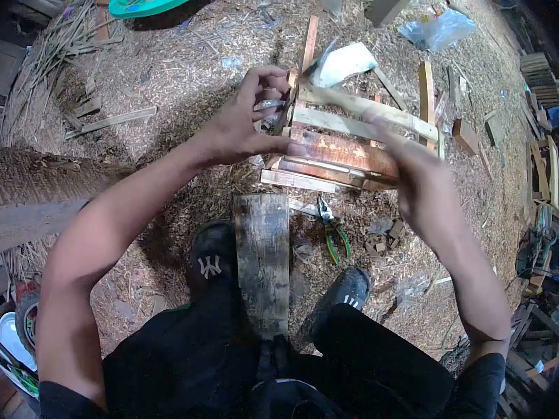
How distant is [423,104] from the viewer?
0.273 m

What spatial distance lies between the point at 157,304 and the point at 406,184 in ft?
2.165

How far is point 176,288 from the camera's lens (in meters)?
0.525

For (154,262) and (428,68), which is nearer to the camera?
(428,68)

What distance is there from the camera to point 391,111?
25.0 cm

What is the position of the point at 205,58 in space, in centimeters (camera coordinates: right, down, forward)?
(-17.8, -38.4, 41.7)

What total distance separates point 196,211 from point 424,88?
54.4 centimetres

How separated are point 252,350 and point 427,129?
24.31 inches

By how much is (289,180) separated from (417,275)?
0.495 meters

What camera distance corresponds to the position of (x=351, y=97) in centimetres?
25.0

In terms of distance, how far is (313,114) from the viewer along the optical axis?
24.6 centimetres

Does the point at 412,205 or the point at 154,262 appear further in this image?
the point at 154,262

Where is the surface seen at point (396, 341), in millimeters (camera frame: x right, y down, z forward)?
(209, 226, 281)

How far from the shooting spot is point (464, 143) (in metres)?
0.501

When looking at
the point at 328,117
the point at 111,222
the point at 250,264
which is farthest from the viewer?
the point at 250,264

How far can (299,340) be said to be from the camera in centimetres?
53.5

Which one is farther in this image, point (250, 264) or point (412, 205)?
point (250, 264)

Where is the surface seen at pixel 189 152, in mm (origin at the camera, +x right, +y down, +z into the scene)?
(-103, -67, 227)

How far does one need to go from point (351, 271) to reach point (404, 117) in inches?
15.75

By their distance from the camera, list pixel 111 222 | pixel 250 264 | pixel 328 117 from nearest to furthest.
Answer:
pixel 111 222
pixel 328 117
pixel 250 264

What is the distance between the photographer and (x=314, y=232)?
52.0 centimetres

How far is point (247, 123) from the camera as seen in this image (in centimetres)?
22.7

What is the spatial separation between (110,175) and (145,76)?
0.318 meters
